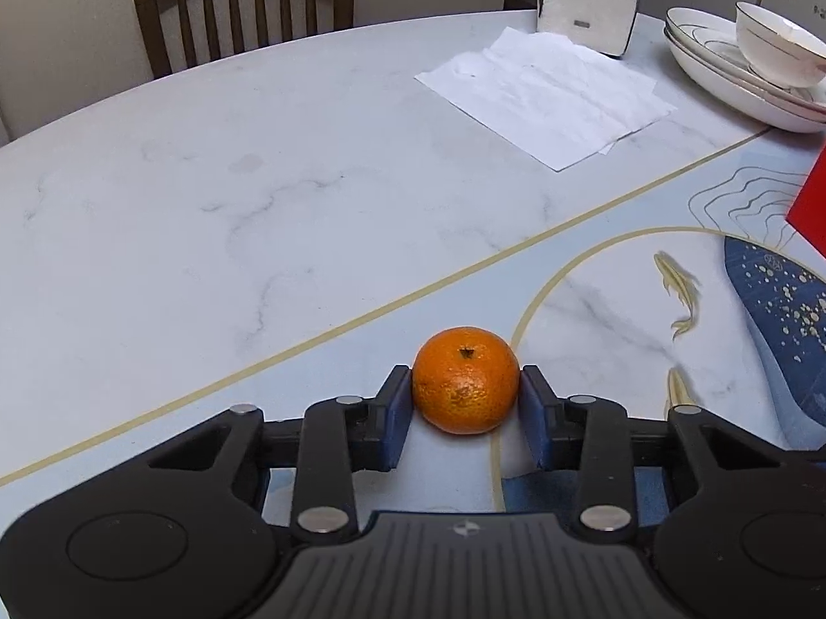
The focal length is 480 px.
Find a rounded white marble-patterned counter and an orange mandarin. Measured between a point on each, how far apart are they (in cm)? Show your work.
Rounded white marble-patterned counter: at (225, 194), depth ~ 23.6 cm
Orange mandarin: at (466, 380), depth ~ 14.0 cm
Offset across the image ~ 14.9 cm
Depth offset = 23.6 - 14.0 = 9.6 cm
Distance = sqrt(offset across the image**2 + depth offset**2) = sqrt(14.9**2 + 9.6**2) = 17.7 cm
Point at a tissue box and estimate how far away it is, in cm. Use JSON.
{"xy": [587, 8], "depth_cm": 38.4}
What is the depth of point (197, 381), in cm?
16.3
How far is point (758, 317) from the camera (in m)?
0.212
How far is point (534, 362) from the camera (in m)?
0.186
